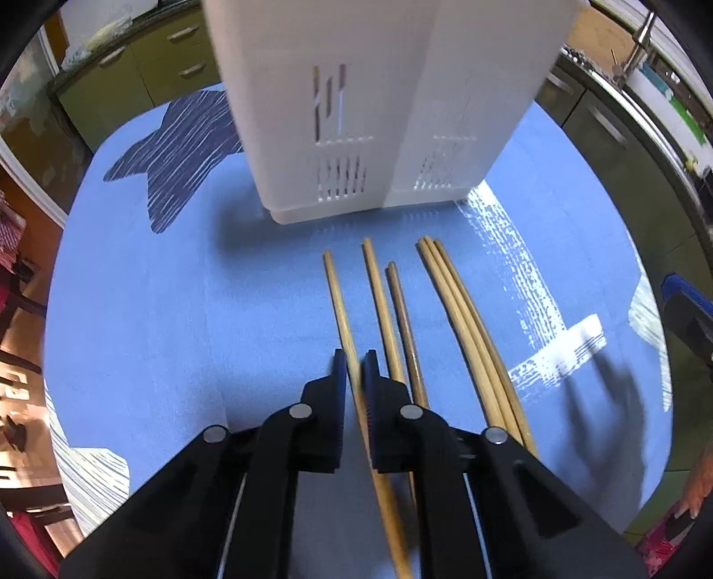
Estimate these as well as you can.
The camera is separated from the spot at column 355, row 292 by 0.143 metres.
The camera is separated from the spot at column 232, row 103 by 0.075 metres.
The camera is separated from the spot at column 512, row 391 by 0.125 metres.
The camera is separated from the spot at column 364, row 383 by 0.122 metres.
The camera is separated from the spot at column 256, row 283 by 0.141 metres.
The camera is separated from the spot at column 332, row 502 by 0.105 metres.
